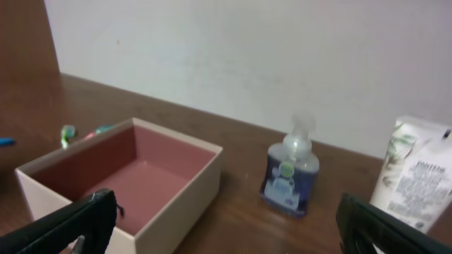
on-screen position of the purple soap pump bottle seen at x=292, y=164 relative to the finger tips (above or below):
Above
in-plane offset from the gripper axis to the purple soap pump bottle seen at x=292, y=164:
Right: 9.9 cm, then down: 12.0 cm
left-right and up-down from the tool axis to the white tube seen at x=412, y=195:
Right: 18.8 cm, then down: 8.7 cm
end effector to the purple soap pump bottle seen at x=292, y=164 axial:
21.0 cm
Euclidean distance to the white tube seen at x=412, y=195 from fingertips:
23.4 cm
